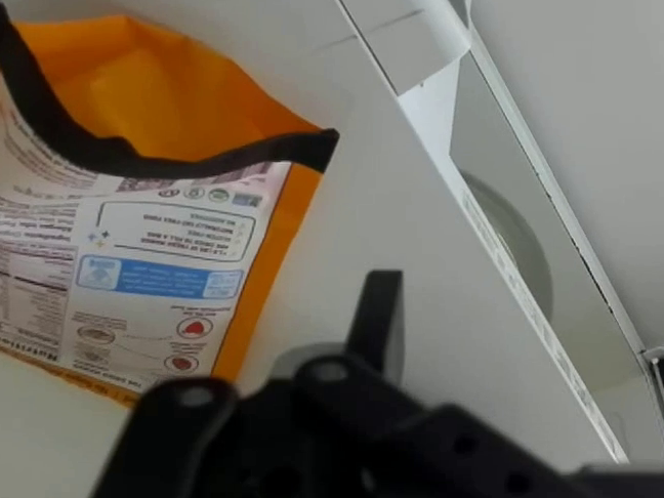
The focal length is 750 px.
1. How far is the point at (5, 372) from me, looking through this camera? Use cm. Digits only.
40.5
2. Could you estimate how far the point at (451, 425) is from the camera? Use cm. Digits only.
9.5
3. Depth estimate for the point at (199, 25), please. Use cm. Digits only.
29.4
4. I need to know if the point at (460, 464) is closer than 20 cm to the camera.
Yes
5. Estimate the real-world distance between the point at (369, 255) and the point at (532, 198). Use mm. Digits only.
294
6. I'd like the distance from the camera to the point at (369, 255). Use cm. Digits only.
33.1
